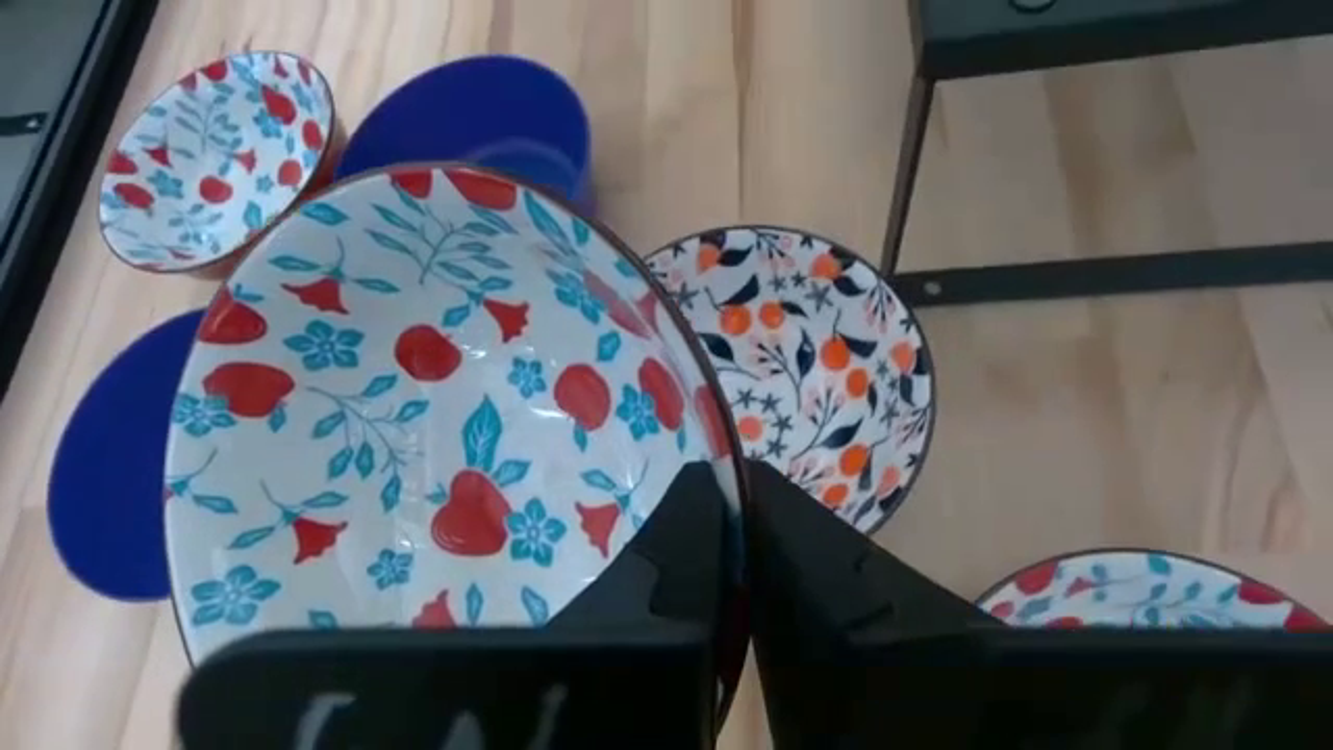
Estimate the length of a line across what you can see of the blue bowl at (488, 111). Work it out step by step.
Actual size ≈ 10.1 cm
Opposite edges: (375, 109), (588, 138)
Size in the image = √((588 - 375)² + (138 - 109)²) = 215 px
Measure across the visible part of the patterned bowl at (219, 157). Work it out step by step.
Actual size ≈ 12.1 cm
Opposite edges: (116, 256), (315, 69)
Size in the image = √((315 - 116)² + (256 - 69)²) = 273 px
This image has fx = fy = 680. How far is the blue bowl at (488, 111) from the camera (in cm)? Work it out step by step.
Distance = focal length · actual size / size in the image = 680 · 10.1 / 215 = 31.9 cm
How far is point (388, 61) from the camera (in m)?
0.383
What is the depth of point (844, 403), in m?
0.244
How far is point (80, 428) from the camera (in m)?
0.276
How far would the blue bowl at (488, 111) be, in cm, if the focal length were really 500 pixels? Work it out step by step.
Distance = focal length · actual size / size in the image = 500 · 10.1 / 215 = 23.5 cm
